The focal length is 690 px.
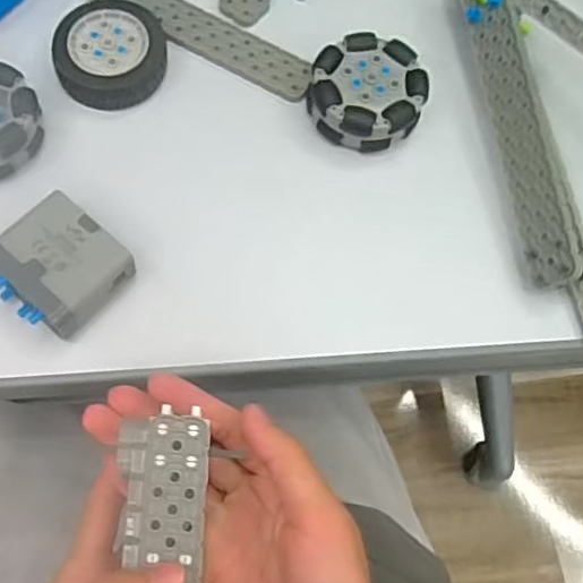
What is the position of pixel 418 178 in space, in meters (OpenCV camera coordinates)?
(0.066, -0.059, 0.387)

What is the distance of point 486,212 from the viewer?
1.259ft

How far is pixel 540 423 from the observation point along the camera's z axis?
3.247 feet

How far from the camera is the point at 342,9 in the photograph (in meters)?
0.432

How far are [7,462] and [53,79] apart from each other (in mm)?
238

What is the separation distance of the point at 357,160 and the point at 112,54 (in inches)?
5.65

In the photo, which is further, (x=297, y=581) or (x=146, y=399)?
(x=146, y=399)

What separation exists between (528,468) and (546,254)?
0.700 metres

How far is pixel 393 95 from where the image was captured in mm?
379

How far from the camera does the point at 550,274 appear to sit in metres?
0.353

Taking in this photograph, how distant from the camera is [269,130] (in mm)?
388

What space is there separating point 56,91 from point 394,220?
194 mm

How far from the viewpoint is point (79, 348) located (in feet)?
1.088

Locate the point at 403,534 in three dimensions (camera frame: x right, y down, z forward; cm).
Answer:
(7.3, 16.3, 45.3)

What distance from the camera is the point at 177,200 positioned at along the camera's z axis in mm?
368

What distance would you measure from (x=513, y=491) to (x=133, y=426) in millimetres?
763

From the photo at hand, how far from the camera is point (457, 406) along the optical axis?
108.7cm

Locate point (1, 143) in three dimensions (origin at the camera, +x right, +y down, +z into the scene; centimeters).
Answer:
(-14.7, -7.4, 34.7)

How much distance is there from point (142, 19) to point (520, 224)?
230 millimetres
